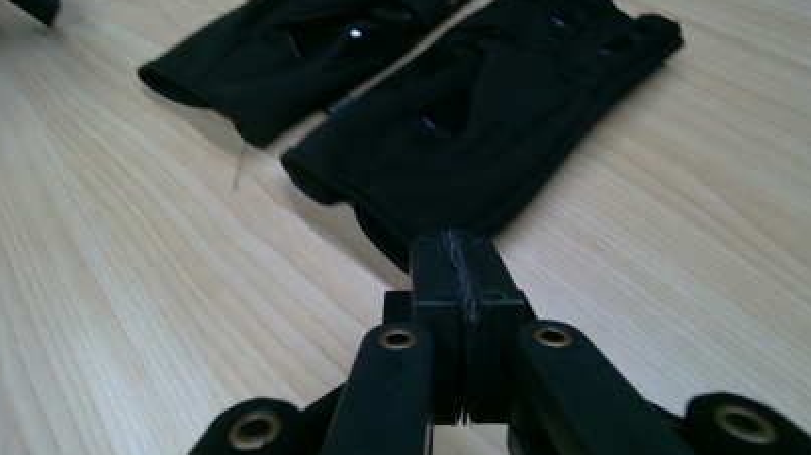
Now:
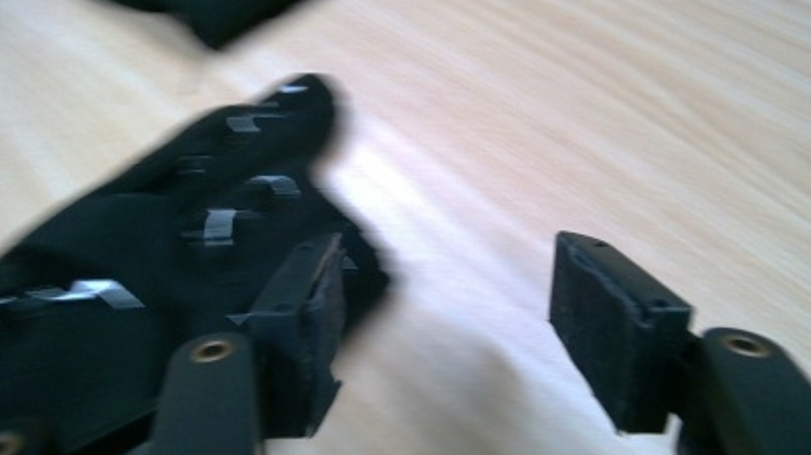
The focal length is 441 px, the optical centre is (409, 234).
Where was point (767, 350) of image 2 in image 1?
on the gripper
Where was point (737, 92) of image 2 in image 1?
[791, 192]
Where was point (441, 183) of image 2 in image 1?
hidden
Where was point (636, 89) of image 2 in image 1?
[677, 189]
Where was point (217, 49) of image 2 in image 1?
[262, 145]
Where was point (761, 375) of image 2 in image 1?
on the gripper
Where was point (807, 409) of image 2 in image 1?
on the gripper
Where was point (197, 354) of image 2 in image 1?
on the gripper
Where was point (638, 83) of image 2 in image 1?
[680, 182]
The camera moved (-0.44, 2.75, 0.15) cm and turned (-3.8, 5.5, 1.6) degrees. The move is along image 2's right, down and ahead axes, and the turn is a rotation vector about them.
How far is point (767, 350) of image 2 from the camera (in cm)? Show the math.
Same point in image 1: it moves with the camera, so can't triangulate
Depth ≈ 6.3 cm
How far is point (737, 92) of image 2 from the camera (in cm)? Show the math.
Same point in image 1: (791, 192)
Lens distortion: small
With the camera's turn undone = (791, 192) rotated by (3.8, -5.5, -1.6) degrees = (724, 157)
Shift in y = 157 - 92 = 65 px
Pixels from centre = 157 - 234 = -77 px
Depth = (focal length * move down - pixels from centre * move ahead) / shift = (441 * 2.75 - (-77) * 0.15) / 65 = (1212.75 - (-11.55)) / 65 = 1224.3 / 65 = 18.8 cm
